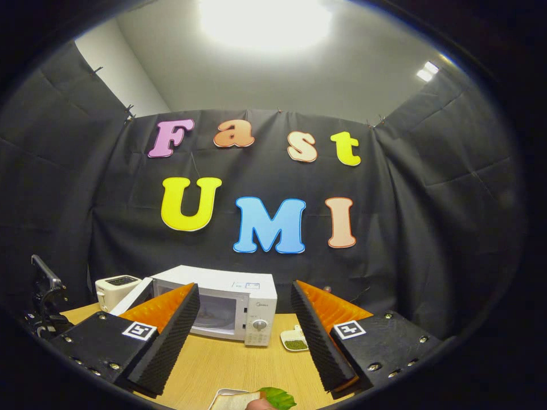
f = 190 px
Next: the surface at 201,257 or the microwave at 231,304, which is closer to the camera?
The microwave at 231,304

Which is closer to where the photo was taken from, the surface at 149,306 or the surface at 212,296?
The surface at 149,306

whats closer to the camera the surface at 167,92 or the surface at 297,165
The surface at 297,165

